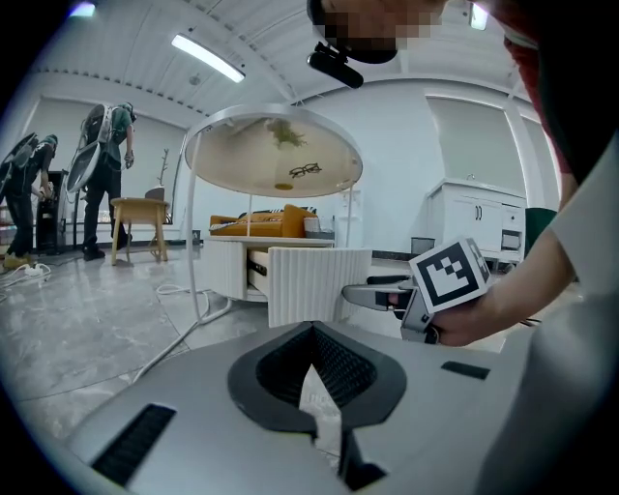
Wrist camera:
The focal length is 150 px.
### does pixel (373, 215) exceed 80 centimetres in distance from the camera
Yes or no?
yes

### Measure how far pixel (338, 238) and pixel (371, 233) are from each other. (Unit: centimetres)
46.9 centimetres

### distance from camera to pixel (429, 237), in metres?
1.418 metres

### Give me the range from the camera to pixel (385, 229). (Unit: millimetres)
1671 millimetres

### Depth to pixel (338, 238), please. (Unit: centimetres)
163.5 centimetres

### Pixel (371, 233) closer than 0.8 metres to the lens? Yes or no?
no

